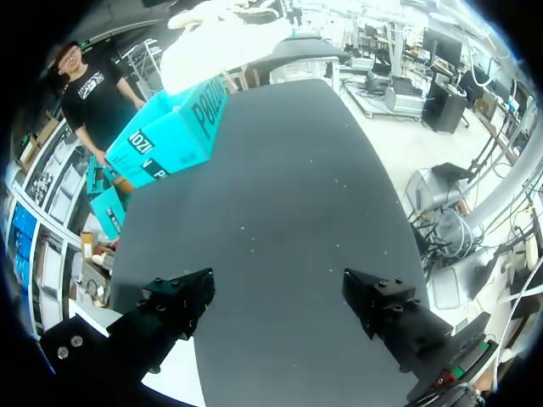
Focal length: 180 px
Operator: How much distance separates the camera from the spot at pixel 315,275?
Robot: 239 mm
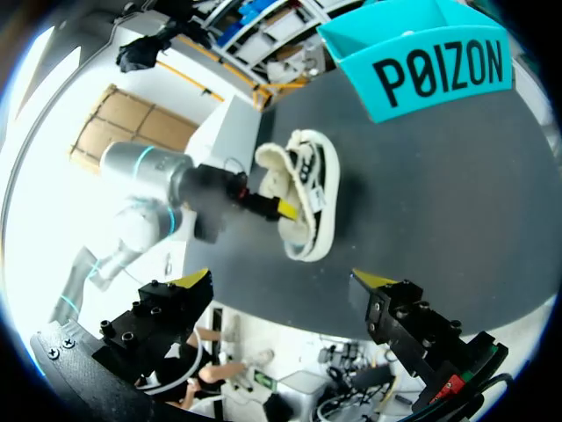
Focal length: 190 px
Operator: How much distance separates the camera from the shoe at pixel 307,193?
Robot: 275 mm
